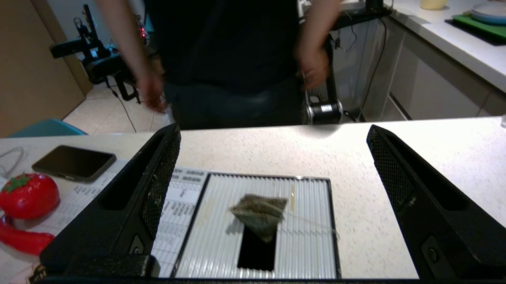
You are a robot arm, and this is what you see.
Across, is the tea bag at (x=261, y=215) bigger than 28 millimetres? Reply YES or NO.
YES
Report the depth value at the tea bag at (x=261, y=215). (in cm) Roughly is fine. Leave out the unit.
23
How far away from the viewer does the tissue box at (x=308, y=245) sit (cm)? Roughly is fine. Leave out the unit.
22
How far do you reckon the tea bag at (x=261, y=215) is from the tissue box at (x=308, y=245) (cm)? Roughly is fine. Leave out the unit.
5
